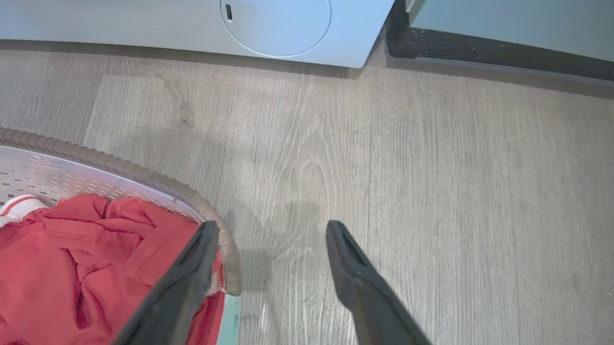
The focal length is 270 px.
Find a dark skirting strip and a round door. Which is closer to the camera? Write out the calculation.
Dark skirting strip: at (508, 55), depth ≈ 30.0 cm
Round door: at (275, 14), depth ≈ 26.0 cm
Comparison: 26.0 < 30.0
Closer: round door
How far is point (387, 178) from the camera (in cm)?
32.6
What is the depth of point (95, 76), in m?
0.36
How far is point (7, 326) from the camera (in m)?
0.22
